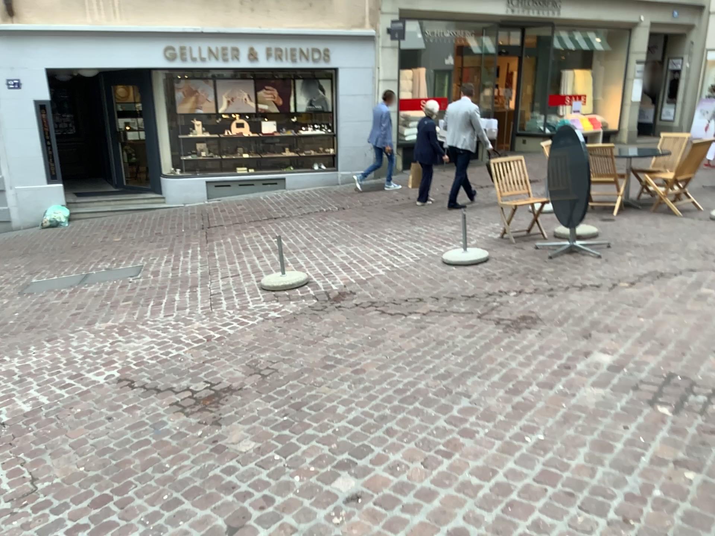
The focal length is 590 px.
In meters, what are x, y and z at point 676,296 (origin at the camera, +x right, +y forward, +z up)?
(2.34, 4.23, -0.20)

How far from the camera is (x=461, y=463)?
2.48 m

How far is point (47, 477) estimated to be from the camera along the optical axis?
273 centimetres

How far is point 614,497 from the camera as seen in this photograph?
7.13ft

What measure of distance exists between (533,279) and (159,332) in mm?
3092

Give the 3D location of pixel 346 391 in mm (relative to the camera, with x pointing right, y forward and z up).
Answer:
(-29, 3264, -681)

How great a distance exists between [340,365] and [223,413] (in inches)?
31.1

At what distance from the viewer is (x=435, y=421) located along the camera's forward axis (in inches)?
111

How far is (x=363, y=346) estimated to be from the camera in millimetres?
3889

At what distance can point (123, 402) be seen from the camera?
3.45 metres

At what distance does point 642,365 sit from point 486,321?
112 cm

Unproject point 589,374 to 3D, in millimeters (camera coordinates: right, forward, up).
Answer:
(1279, 3160, -569)

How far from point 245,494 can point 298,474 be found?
0.24 m

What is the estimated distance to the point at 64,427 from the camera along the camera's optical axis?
3.23 m

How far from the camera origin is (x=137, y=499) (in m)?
2.46

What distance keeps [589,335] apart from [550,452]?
1.40 metres

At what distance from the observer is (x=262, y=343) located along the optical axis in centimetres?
416

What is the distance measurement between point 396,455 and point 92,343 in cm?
299
